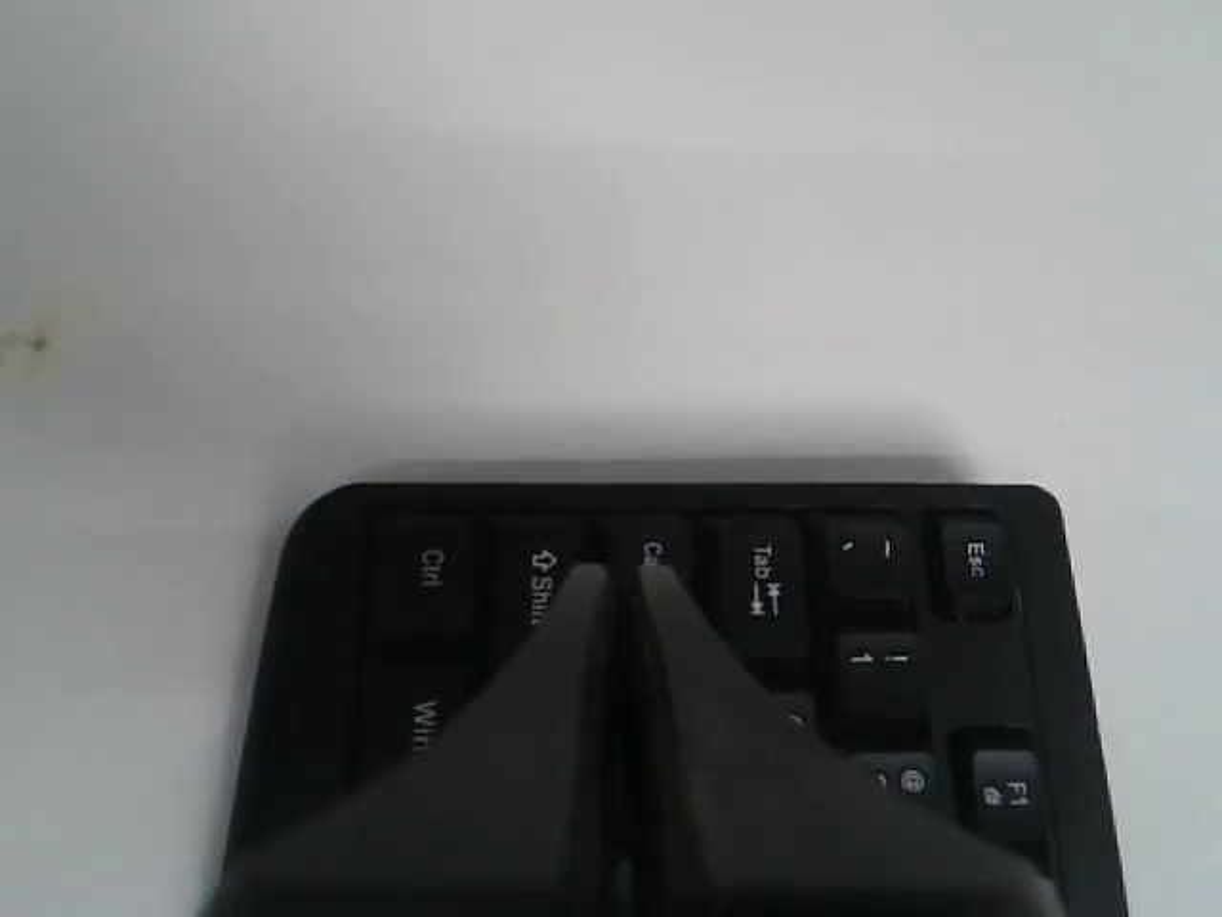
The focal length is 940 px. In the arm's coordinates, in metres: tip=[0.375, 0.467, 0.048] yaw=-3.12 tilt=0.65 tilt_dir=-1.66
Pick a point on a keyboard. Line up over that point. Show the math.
Keyboard: pixel (902, 616)
Where the gripper would land: (584, 689)
Error right in the picture ≈ 0.052 m
Error up in the picture ≈ 0.013 m
Picture right, in the arm's axes = (cos(yaw), sin(yaw)) = (cos(-3.12), sin(-3.12)) = (-1.000, -0.022)
Picture up, in the arm's axes = (-sin(yaw), cos(yaw)) = (0.022, -1.000)
Move = error right × picture right + error up × picture up = 0.052 × (-1.000, -0.022) + 0.013 × (0.022, -1.000) = (-0.052, -0.014) m
New position = tip + move = (0.375, 0.467) + (-0.052, -0.014) = (0.323, 0.453) m
Distance to move = √((-0.052)² + (-0.014)²) = 0.054 m
Lined up already (within 0.02 m)? 0.054 ≥ 0.02, so no
